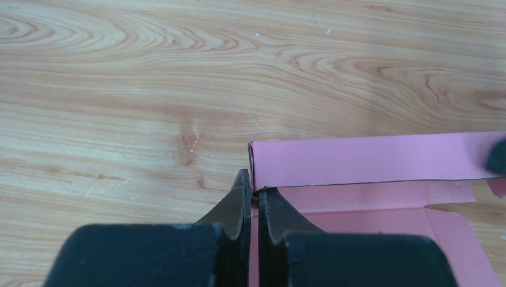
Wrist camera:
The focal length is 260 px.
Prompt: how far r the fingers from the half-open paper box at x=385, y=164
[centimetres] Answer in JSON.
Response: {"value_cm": 6.9}

